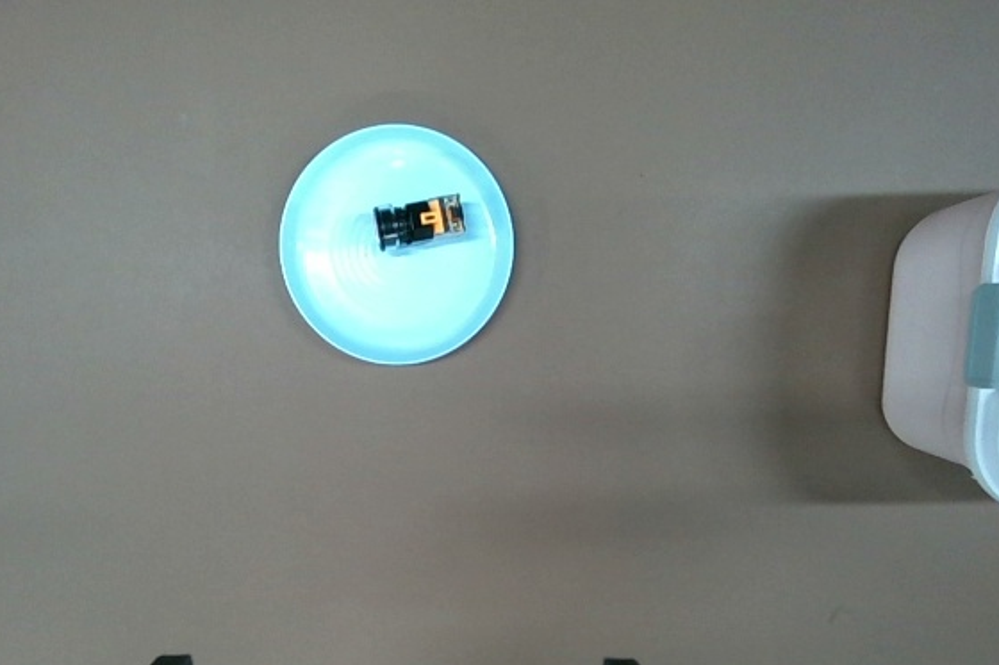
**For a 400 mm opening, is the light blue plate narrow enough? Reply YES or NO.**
YES

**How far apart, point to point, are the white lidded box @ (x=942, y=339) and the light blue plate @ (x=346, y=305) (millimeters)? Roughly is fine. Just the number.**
444

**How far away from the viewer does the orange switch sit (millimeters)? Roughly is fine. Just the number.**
524

